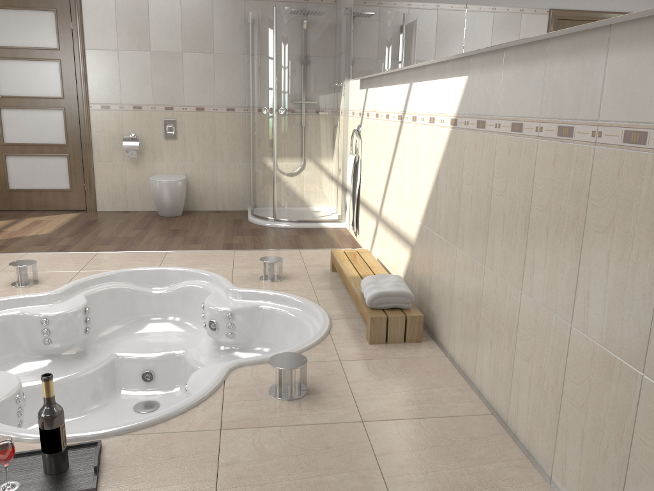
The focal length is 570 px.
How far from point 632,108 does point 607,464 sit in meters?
0.90

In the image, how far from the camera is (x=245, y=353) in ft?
11.1

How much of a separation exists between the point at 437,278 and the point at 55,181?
14.7 feet

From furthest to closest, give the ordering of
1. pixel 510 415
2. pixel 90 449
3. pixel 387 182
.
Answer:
pixel 387 182
pixel 510 415
pixel 90 449

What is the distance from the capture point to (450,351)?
101 inches

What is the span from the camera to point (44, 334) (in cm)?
314

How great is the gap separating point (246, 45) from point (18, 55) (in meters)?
2.15

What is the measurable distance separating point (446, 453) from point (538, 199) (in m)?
0.87

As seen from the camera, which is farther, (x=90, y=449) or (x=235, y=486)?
(x=90, y=449)

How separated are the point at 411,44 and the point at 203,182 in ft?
11.5

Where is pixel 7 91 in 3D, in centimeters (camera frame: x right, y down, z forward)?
(-307, -148, 544)

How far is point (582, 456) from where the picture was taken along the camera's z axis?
1.57 metres

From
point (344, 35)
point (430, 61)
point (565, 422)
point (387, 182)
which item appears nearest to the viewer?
point (565, 422)

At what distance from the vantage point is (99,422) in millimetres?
3148

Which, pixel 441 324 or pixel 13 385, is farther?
pixel 441 324

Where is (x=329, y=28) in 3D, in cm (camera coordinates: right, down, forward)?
(2, -186, 485)

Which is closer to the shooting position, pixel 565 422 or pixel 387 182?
pixel 565 422

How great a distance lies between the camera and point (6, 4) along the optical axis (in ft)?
17.2

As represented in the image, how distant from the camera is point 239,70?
18.6 feet

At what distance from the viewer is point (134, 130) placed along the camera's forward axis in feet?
18.6

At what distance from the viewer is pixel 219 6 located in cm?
549

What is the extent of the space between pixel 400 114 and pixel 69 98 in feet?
12.1

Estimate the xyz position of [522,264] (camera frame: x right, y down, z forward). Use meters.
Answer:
(0.65, 0.07, 1.89)
